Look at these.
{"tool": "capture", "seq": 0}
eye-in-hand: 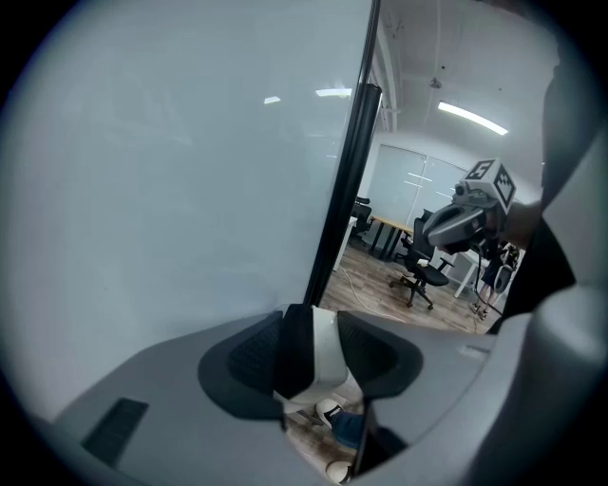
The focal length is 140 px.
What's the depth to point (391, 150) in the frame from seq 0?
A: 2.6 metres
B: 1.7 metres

A: 2.6 metres

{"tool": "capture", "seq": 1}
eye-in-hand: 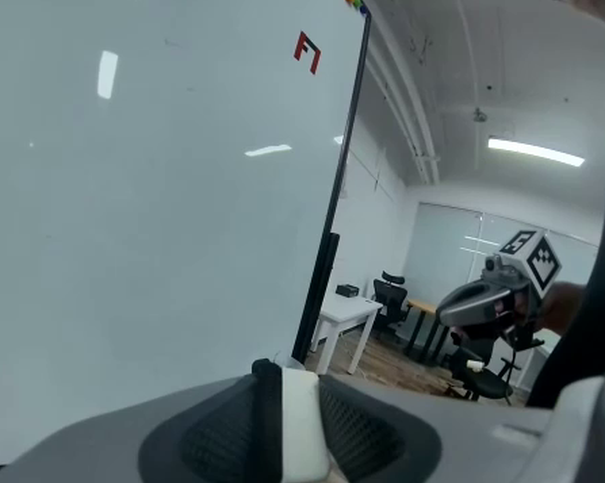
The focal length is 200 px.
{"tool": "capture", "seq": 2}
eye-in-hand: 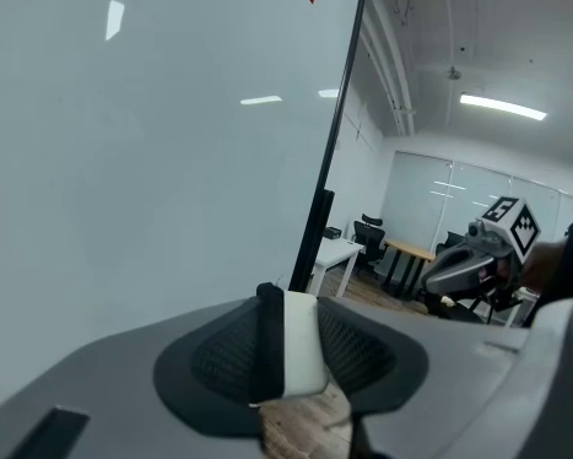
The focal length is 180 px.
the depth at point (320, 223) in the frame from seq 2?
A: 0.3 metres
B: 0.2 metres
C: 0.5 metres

A: 0.3 metres

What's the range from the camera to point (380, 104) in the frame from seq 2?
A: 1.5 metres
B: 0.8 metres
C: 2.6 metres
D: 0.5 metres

C: 2.6 metres

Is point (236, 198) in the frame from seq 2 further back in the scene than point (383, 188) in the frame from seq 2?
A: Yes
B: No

B: No

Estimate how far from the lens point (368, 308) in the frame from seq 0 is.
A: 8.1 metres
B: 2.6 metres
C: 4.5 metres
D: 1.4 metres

D: 1.4 metres

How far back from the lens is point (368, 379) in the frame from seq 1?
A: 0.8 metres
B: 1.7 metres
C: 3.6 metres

B: 1.7 metres

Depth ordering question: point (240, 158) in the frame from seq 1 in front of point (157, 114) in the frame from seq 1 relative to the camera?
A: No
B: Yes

A: No

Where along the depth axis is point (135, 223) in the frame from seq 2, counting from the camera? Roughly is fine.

0.1 metres

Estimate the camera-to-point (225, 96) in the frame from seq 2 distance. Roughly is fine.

0.1 metres

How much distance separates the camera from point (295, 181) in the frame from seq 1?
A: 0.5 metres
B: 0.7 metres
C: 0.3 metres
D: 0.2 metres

C: 0.3 metres

